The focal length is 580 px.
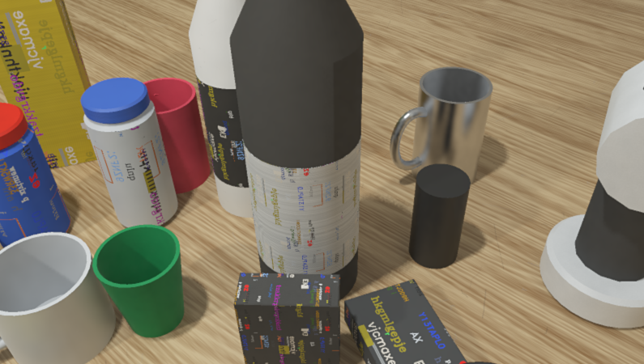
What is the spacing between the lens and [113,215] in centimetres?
59.6

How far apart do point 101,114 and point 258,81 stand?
191 millimetres

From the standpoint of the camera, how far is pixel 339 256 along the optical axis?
18.50 inches

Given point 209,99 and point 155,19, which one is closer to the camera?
point 209,99

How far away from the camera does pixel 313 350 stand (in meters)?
0.43

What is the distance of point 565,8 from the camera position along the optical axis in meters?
0.95

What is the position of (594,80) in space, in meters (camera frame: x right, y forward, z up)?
(0.363, 0.777, 0.135)

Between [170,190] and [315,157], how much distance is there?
22.9cm

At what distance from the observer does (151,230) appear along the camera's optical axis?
1.556 ft

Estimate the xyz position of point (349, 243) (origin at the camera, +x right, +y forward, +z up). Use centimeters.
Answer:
(2.2, 47.3, -5.0)

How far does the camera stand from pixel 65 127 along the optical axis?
0.63 m

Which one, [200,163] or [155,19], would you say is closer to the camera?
[200,163]

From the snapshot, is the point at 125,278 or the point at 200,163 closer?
the point at 125,278

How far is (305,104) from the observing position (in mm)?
367

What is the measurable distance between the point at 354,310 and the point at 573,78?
505 mm

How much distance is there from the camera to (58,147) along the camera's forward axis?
642 mm

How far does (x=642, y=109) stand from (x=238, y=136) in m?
0.32
